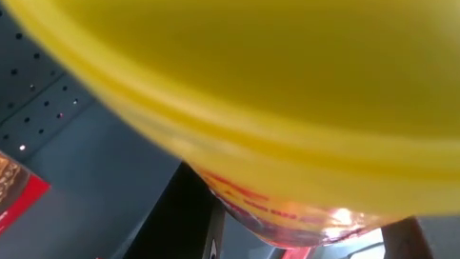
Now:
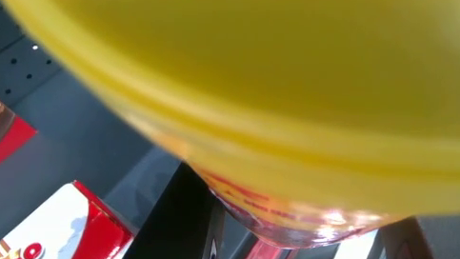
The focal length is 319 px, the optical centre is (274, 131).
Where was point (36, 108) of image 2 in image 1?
[49, 161]
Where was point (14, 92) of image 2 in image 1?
[27, 147]
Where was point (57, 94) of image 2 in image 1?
[69, 147]
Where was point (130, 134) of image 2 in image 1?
[140, 180]
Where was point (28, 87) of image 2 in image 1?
[40, 141]
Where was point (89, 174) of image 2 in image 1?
[103, 225]
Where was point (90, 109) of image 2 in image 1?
[100, 158]
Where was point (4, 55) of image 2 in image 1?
[18, 116]
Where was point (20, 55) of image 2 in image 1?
[32, 113]
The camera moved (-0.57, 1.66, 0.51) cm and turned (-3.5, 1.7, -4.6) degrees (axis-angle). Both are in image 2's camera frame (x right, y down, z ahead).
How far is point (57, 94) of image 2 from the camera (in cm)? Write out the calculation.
Match in image 1: (69, 147)
Lens distortion: small
With the camera's turn undone = (69, 147) rotated by (3.5, -1.7, 4.6) degrees = (55, 110)
Shift in y = 110 - 94 = 16 px
Pixels from centre = 110 - 131 = -21 px
Depth = (focal length * move down - pixels from centre * move ahead) / shift = (319 * 1.66 - (-21) * 0.51) / 16 = (529.54 - (-10.71)) / 16 = 540.25 / 16 = 33.8 cm
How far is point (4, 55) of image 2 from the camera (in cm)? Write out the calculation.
Match in image 1: (18, 116)
Lens distortion: small
With the camera's turn undone = (18, 116) rotated by (3.5, -1.7, 4.6) degrees = (3, 74)
Shift in y = 74 - 55 = 19 px
Pixels from centre = 74 - 131 = -57 px
Depth = (focal length * move down - pixels from centre * move ahead) / shift = (319 * 1.66 - (-57) * 0.51) / 19 = (529.54 - (-29.07)) / 19 = 558.61 / 19 = 29.4 cm
